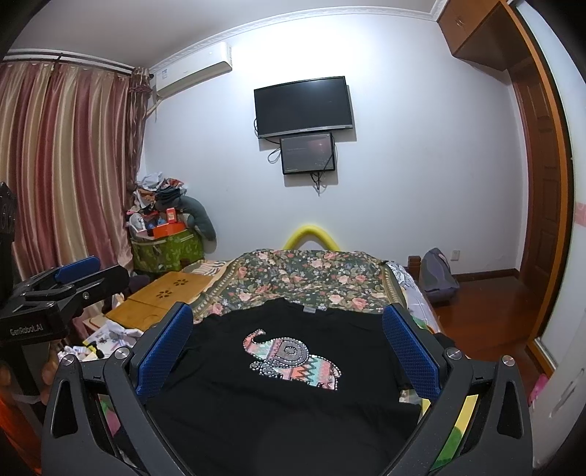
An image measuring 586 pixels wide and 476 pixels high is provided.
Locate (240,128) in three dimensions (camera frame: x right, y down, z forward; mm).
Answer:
(-384, -960, 1704)

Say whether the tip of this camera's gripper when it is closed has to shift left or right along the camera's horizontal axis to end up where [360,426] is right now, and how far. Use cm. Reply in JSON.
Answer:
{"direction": "right", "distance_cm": 11.1}

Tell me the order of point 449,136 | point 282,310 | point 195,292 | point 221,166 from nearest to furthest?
point 282,310 < point 195,292 < point 449,136 < point 221,166

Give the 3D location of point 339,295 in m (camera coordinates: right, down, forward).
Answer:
(0.158, 0.156, 0.645)

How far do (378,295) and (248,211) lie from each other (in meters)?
1.415

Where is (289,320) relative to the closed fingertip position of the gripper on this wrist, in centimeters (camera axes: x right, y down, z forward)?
(0.8, 15.0, 39.2)

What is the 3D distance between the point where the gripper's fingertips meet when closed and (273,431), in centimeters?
26.0

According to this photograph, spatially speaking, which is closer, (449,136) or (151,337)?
(151,337)

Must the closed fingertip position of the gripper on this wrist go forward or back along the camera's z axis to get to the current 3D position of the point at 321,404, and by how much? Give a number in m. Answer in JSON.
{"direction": "forward", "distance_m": 0.155}

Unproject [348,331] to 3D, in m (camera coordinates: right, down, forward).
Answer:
(0.142, 0.203, 0.479)

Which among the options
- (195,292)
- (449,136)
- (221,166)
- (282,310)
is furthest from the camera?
(221,166)

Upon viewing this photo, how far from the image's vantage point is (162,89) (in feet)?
5.401

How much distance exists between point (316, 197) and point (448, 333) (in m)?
1.369

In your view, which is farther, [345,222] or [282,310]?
[345,222]

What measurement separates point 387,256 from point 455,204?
743 mm

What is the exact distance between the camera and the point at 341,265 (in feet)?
3.111

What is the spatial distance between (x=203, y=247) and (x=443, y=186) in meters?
2.202

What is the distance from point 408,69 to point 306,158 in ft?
3.957

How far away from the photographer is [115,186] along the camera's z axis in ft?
5.329

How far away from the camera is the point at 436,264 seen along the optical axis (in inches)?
56.10

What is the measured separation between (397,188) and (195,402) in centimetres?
175.0

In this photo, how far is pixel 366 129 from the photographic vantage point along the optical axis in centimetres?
147.9

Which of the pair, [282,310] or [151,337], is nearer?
[151,337]

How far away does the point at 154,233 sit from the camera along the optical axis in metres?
1.624

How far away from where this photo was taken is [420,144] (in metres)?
1.401

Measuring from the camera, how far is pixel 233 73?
5.137ft

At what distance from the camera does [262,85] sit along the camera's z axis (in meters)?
1.552
